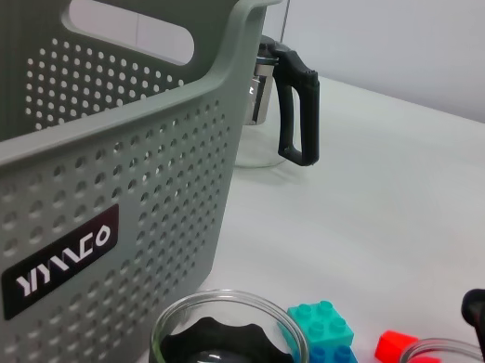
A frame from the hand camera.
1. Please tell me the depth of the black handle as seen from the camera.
0.53 m
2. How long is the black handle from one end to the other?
0.11 m
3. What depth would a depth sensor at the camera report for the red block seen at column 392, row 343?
0.34 m
